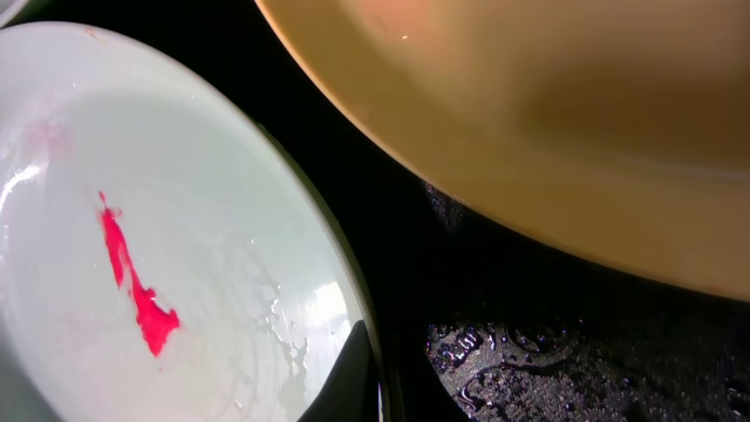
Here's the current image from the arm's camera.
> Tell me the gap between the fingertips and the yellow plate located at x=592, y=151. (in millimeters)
~67 mm
